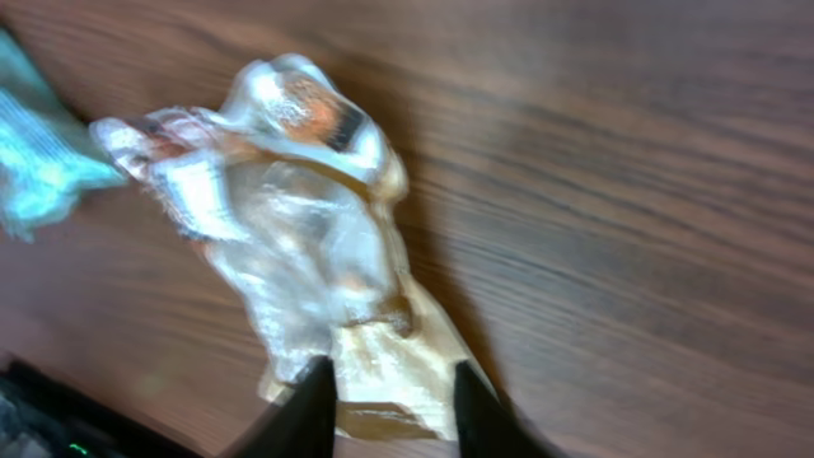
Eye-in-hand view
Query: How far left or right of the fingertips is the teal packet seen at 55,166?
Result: Looks like 7.2 inches to the left.
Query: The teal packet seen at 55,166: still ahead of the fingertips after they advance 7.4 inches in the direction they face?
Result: No
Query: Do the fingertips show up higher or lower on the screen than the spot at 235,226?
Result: The fingertips are lower in the picture.
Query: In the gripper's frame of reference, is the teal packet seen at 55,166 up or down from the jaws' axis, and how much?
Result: That's 0.4 inches up, gripper frame.
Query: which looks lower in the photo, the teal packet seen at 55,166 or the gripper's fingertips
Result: The gripper's fingertips are lower in the photo.
